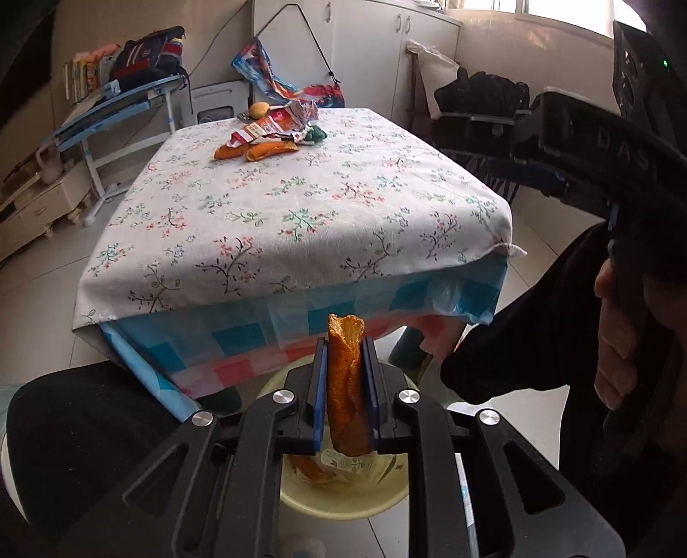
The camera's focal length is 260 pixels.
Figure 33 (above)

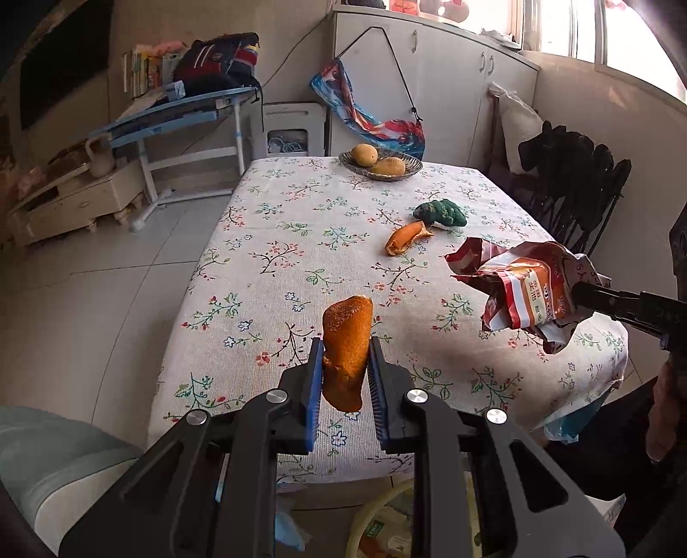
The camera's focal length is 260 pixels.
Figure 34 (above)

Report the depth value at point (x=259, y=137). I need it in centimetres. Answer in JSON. {"estimate_cm": 109.7}
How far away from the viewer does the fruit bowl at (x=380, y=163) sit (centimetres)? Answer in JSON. {"estimate_cm": 41.4}
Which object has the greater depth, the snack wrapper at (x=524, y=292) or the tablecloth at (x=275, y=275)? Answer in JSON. {"estimate": "tablecloth"}
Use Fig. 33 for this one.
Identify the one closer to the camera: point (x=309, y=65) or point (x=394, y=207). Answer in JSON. {"estimate": "point (x=394, y=207)"}
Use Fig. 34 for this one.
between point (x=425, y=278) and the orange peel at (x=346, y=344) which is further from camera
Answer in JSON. {"estimate": "point (x=425, y=278)"}
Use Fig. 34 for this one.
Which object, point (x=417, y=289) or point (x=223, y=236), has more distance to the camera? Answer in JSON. {"estimate": "point (x=223, y=236)"}
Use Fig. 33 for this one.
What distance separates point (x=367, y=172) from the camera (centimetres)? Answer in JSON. {"estimate_cm": 31.0}
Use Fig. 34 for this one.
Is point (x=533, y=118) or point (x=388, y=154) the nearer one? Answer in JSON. {"estimate": "point (x=388, y=154)"}
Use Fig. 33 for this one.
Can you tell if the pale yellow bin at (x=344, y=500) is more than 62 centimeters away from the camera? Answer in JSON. {"estimate": false}
